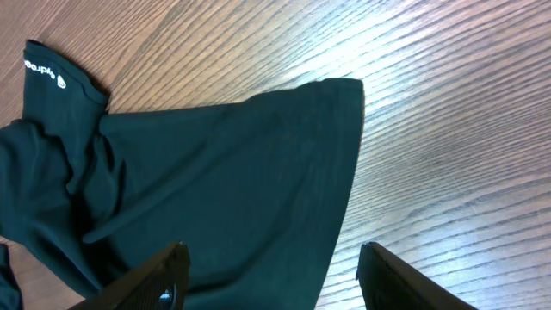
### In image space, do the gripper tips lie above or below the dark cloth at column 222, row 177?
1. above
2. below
2

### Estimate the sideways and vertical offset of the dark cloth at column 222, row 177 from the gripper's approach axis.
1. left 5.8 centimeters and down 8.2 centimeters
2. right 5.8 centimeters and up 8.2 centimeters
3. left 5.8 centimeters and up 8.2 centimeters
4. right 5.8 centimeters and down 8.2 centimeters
1

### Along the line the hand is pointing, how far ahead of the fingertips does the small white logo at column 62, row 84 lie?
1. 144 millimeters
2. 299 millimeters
2

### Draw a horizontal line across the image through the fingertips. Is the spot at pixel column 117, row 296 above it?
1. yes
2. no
2

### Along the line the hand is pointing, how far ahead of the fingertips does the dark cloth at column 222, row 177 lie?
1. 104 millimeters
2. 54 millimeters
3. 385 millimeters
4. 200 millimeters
4

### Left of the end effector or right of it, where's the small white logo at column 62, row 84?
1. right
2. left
2

